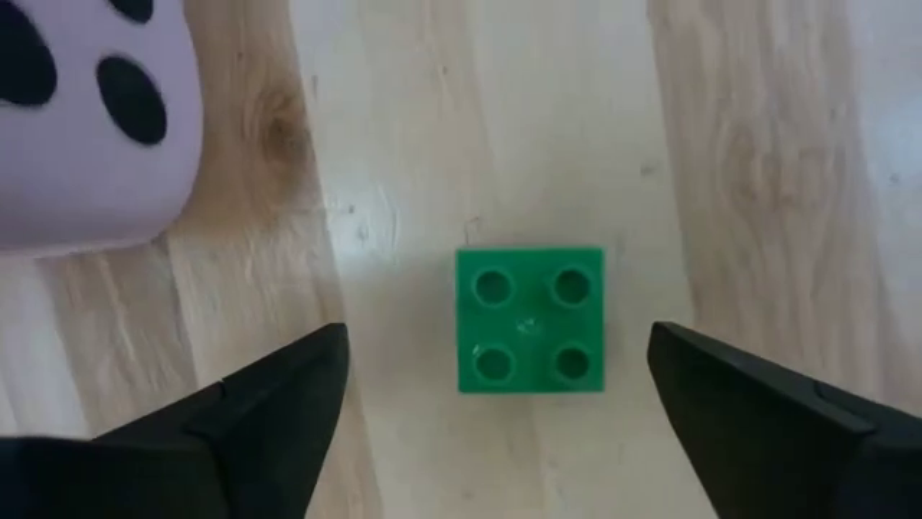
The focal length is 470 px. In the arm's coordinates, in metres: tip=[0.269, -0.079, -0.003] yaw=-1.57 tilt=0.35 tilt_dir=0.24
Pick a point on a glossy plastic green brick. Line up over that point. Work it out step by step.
Glossy plastic green brick: pixel (529, 320)
Where the gripper would land: (507, 345)
Gap right in the picture: about 0.004 m
Gap up in the picture: about 0.007 m
Picture right, in the arm's axes = (cos(yaw), sin(yaw)) = (cos(-1.57), sin(-1.57)) = (0.001, -1.000)
Picture up, in the arm's axes = (-sin(yaw), cos(yaw)) = (1.000, 0.001)
Move = gap right * picture right + gap up * picture up = 0.004 * (0.001, -1.000) + 0.007 * (1.000, 0.001) = (0.007, -0.004) m
Target = tip + move = (0.269, -0.079) + (0.007, -0.004) = (0.276, -0.083) m
Distance to move = sqrt(0.007^2 + (-0.004)^2) = 0.008 m
Lined up before moving (within 0.02 m)? 0.008 < 0.02, so yes
